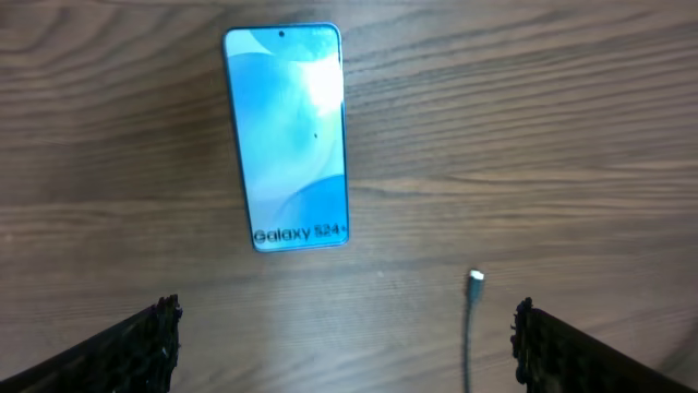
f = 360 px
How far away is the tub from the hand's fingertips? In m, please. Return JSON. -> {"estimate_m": null}
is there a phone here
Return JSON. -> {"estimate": true}
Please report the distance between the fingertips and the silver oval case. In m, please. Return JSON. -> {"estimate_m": null}
